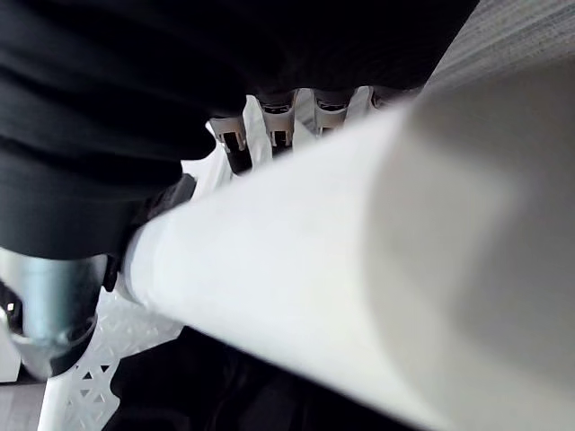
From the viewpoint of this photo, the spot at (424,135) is 4.2 centimetres away.
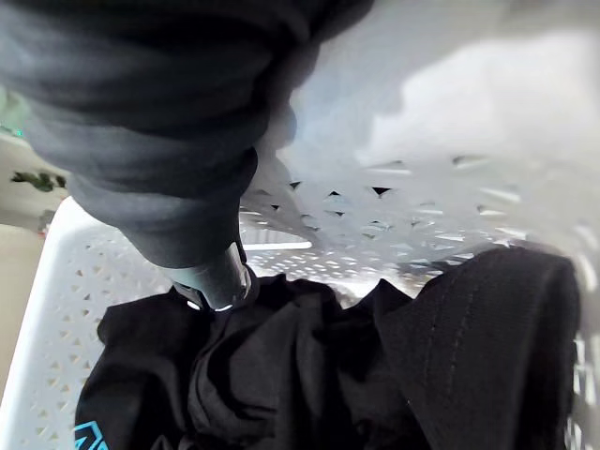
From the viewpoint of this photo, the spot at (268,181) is 8.9 centimetres away.
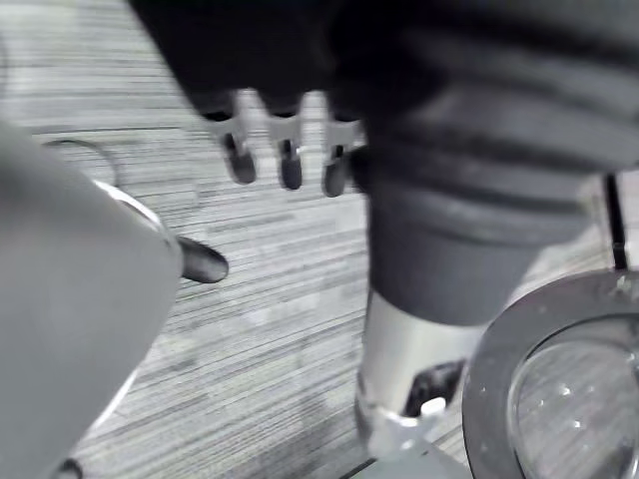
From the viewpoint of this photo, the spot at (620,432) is 32.9 centimetres away.
